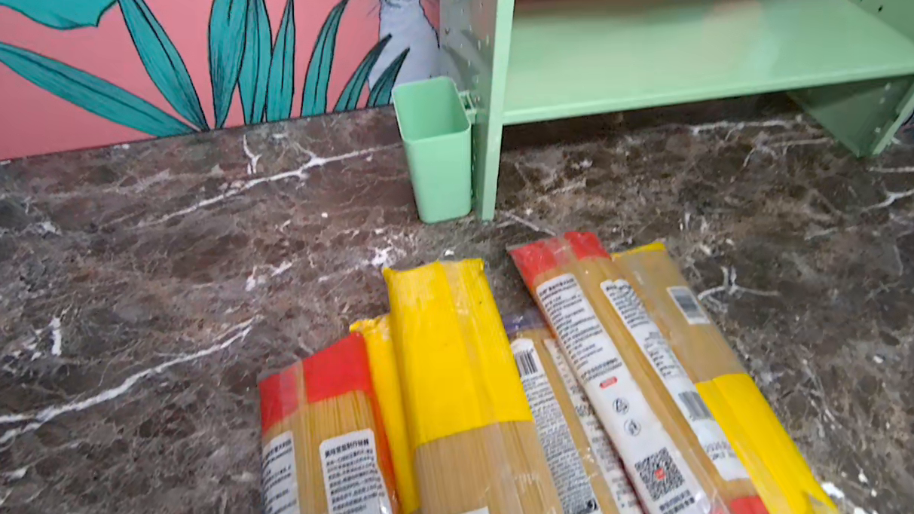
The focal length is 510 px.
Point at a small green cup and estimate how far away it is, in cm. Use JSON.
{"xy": [431, 115], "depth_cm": 50.2}
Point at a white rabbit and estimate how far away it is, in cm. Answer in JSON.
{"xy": [411, 34], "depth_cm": 64.4}
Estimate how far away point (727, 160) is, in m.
0.61
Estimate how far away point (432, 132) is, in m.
0.51
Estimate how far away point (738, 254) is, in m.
0.51
